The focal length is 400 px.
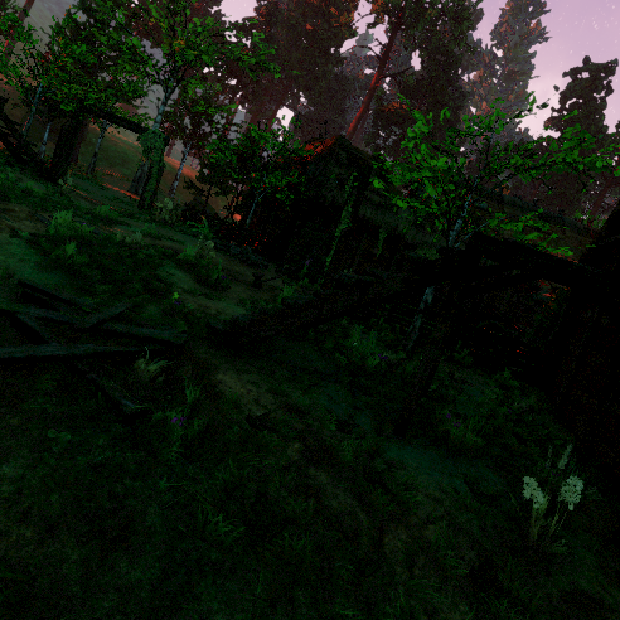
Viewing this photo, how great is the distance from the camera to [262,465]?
3136mm

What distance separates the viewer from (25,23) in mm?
68937

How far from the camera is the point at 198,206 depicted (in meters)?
33.1

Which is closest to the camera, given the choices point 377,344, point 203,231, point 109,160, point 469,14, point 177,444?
point 177,444

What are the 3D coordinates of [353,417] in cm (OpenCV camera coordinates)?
(47, 111, 435)

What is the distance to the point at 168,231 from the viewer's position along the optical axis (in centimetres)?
1427

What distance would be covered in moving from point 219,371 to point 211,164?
26840 mm

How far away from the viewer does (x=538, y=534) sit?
3314 millimetres

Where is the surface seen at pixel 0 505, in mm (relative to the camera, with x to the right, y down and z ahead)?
(-1630, 1021, 2344)

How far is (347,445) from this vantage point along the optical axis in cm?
362

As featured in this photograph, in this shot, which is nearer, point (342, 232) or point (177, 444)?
point (177, 444)

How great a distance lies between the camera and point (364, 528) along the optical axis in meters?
2.91

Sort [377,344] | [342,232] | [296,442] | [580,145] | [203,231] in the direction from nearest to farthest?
[296,442] → [580,145] → [377,344] → [342,232] → [203,231]

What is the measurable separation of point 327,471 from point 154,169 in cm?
1919

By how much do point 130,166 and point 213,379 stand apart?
131ft

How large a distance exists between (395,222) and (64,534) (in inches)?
701

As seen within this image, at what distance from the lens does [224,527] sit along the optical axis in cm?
263

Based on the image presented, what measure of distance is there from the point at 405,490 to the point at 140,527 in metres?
1.98

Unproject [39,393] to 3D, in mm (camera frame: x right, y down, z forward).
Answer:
(-1961, 591, 3133)

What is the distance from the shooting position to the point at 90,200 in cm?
1555

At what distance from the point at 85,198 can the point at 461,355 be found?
14.7 metres

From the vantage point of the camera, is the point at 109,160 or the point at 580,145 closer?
the point at 580,145
